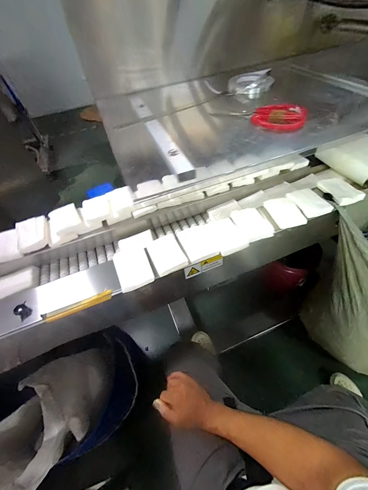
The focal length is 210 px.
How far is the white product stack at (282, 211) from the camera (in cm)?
56.3
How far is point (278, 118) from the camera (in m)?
0.401
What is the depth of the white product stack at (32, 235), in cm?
56.2
